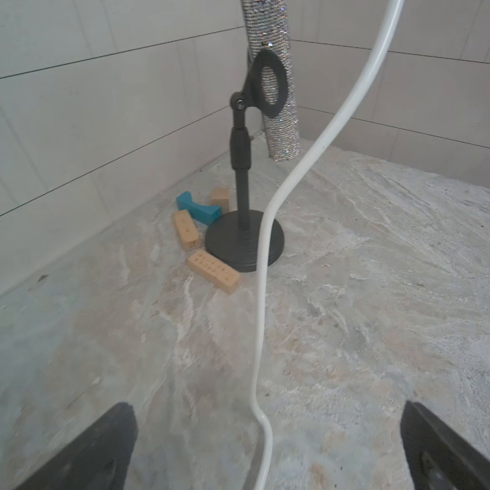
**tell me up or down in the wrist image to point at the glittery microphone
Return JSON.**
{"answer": "up"}

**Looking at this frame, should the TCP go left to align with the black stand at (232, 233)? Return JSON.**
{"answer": true}

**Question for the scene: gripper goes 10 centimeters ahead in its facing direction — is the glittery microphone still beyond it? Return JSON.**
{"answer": true}

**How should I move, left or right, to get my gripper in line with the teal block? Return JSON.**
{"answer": "left"}

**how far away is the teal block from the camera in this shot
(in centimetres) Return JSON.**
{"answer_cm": 42.4}

